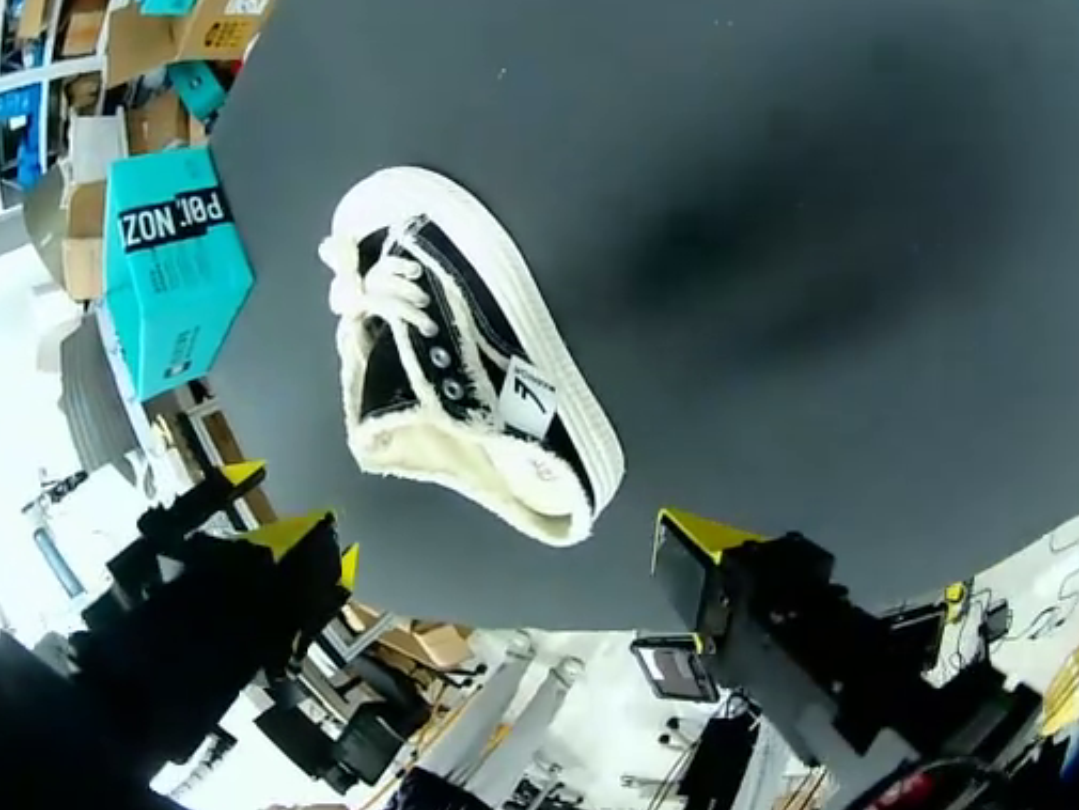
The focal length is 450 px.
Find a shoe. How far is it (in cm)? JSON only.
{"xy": [466, 364], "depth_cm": 23.0}
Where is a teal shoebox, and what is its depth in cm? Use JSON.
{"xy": [178, 287], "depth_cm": 39.7}
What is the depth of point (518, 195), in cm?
25.5
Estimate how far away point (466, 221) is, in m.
0.253
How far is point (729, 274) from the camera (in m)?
0.200
